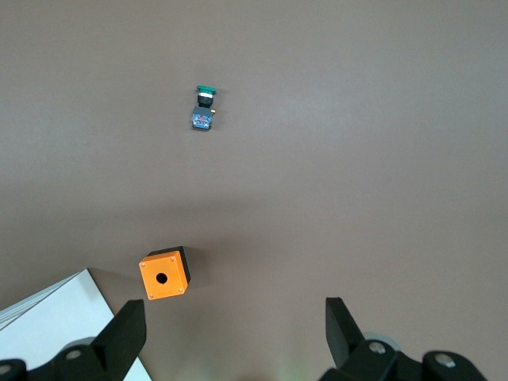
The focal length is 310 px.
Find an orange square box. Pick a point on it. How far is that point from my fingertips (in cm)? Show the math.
Where the fingertips would meet: at (235, 303), depth ≈ 16.4 cm
Orange square box: at (164, 269), depth ≈ 58.4 cm
Ahead = object depth - fingertip depth = 58.4 - 16.4 = 42.0 cm
Right of the fingertips ≈ -16.3 cm
Down from the fingertips ≈ 8.8 cm
Distance = sqrt(ahead^2 + right^2 + down^2) = sqrt(42.0^2 + (-16.3)^2 + 8.8^2) = 45.9 cm
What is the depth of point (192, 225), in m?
0.636
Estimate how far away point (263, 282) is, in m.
0.653
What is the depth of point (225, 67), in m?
0.591
